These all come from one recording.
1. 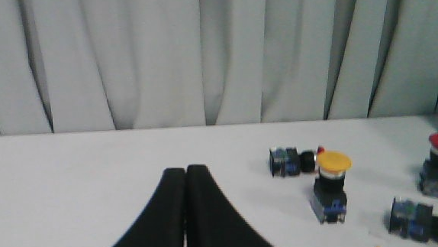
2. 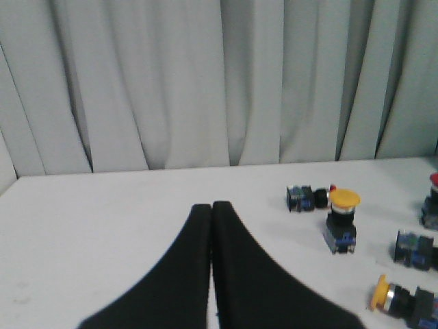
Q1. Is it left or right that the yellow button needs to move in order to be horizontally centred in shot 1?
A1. left

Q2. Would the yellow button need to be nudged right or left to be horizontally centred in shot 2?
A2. left

